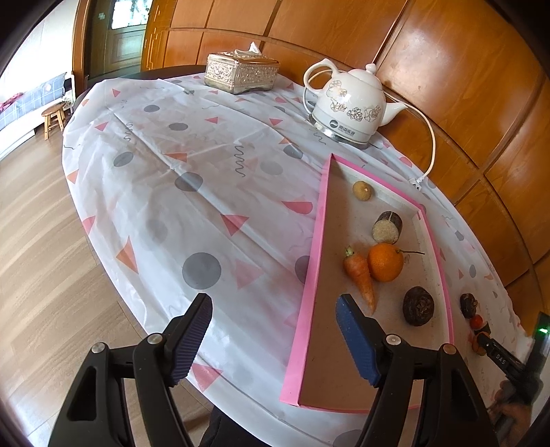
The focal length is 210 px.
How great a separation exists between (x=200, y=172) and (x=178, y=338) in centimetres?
19.1

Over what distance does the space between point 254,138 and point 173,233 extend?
8.01 inches

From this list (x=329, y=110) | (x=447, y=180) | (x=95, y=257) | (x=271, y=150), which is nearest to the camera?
(x=271, y=150)

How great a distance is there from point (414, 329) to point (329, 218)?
0.535ft

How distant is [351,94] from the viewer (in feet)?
1.055

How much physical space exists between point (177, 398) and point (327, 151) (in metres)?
0.740

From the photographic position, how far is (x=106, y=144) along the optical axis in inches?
8.01

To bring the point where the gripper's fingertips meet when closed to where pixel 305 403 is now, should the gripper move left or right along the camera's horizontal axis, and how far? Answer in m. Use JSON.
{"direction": "right", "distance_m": 0.023}

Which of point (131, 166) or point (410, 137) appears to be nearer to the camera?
point (131, 166)

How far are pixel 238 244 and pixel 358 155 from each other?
1.061ft

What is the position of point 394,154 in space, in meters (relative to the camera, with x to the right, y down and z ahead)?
(0.308, -0.215, 0.441)

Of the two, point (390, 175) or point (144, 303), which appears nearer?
point (144, 303)

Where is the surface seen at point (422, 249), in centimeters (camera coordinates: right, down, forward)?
(22.6, 1.5, 26.1)

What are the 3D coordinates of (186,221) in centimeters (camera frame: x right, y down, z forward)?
(-7.7, -1.6, 17.7)

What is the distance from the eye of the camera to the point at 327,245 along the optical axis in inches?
8.16

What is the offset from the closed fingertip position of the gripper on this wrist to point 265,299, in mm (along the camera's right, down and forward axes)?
(-6, 12, 29)

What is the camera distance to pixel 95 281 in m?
0.547

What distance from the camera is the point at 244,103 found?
14.85 inches

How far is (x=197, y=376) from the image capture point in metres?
0.132

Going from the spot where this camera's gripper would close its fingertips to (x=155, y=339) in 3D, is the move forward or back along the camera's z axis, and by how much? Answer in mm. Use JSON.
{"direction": "back", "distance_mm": 63}

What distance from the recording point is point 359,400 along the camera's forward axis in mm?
125

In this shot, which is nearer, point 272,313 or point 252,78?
point 272,313

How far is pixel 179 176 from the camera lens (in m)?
0.204

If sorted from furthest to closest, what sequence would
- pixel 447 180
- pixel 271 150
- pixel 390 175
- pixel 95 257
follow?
pixel 95 257 → pixel 447 180 → pixel 390 175 → pixel 271 150

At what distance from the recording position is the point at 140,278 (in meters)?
0.155

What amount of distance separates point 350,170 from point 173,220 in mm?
248

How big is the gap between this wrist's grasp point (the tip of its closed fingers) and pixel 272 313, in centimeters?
3.3
